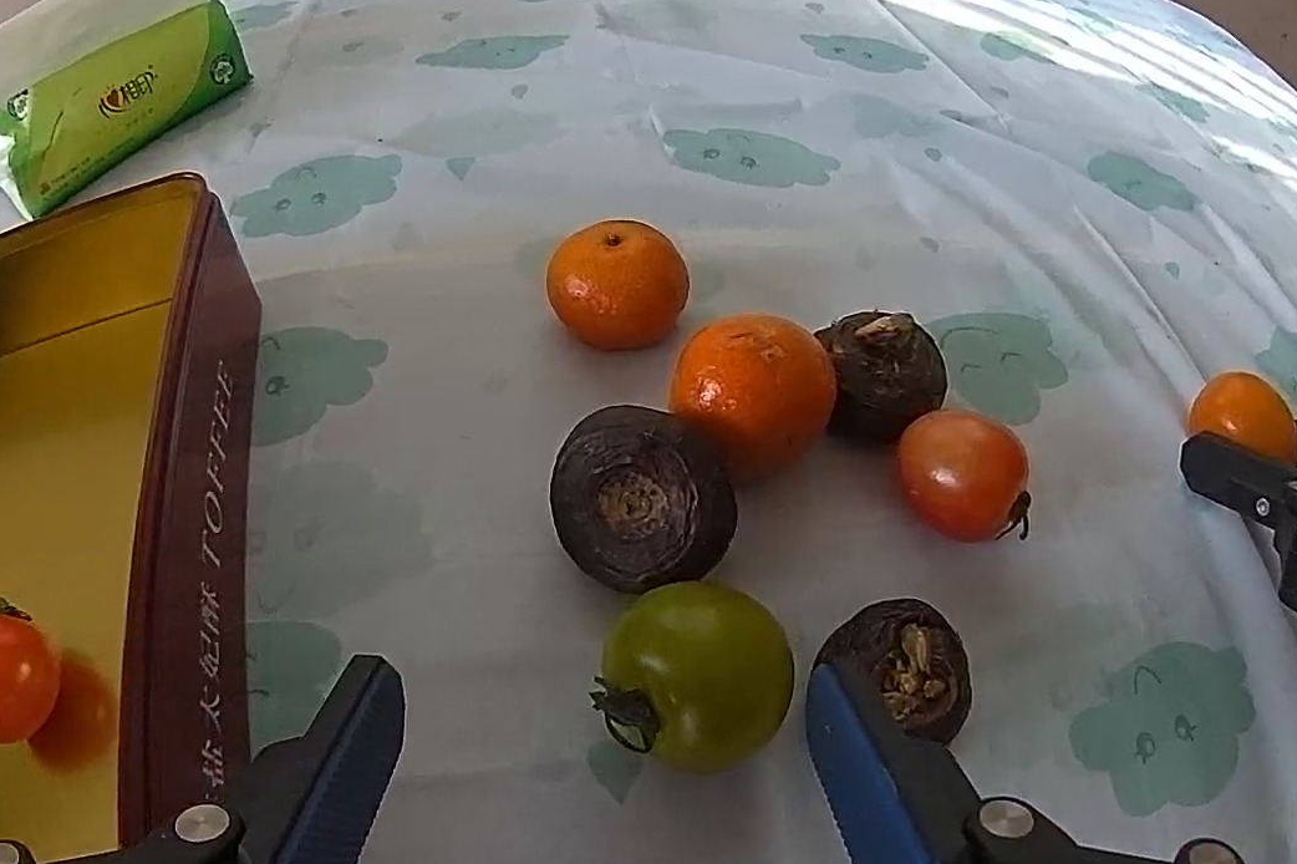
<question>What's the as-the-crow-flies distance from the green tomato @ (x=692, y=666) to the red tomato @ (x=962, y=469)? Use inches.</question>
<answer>3.1 in</answer>
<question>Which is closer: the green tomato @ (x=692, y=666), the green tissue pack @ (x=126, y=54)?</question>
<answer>The green tomato</answer>
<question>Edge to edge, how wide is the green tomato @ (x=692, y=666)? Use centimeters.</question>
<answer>3.6 cm</answer>
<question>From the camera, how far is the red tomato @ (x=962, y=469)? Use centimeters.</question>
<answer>16.0 cm</answer>
